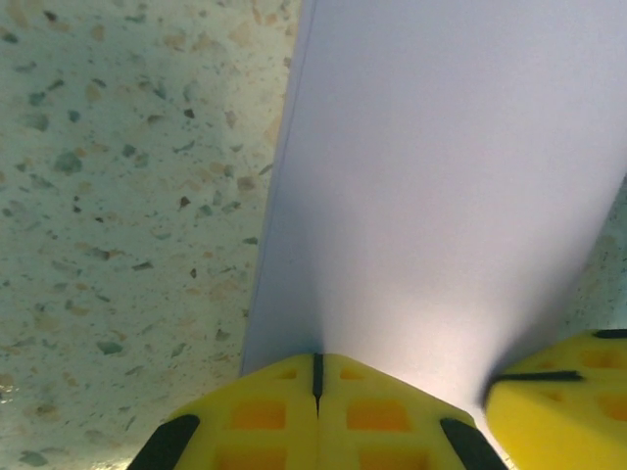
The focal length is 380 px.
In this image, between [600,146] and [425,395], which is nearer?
[425,395]

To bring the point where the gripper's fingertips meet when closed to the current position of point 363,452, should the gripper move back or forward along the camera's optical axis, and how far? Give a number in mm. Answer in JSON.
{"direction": "back", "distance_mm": 36}

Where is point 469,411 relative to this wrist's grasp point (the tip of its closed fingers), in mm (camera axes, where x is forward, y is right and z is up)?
(33, 51, -25)

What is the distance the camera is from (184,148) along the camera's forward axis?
2.63 inches

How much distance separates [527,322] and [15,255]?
0.446ft

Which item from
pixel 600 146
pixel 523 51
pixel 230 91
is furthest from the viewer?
pixel 600 146

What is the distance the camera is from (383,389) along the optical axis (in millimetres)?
72

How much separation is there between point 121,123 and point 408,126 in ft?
0.18

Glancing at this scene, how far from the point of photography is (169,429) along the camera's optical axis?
0.197 ft

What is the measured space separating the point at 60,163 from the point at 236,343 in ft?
0.16

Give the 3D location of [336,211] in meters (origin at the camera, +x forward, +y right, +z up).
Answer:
(0.082, 0.005, 0.005)

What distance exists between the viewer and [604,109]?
10.5cm

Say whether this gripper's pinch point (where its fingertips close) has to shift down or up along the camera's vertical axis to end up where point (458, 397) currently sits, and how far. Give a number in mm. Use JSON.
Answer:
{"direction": "down", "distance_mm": 18}

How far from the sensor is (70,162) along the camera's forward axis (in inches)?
2.39

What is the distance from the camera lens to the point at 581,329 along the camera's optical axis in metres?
0.14

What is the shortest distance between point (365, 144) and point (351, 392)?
0.05 meters

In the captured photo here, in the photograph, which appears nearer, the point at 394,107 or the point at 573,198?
the point at 394,107

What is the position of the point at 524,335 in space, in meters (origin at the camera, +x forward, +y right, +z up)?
(0.125, 0.070, -0.033)

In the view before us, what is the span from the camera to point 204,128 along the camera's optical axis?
67 millimetres

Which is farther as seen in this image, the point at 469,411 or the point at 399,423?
the point at 469,411

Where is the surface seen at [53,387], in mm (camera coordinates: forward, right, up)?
(71, -49, -29)

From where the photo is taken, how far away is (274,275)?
82mm

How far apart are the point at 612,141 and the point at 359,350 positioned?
97mm

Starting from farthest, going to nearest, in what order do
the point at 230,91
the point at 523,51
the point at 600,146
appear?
the point at 600,146 > the point at 523,51 > the point at 230,91

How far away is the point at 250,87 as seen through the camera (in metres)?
0.07

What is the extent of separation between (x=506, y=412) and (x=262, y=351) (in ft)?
0.24

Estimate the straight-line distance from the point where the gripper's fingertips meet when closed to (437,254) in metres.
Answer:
0.04
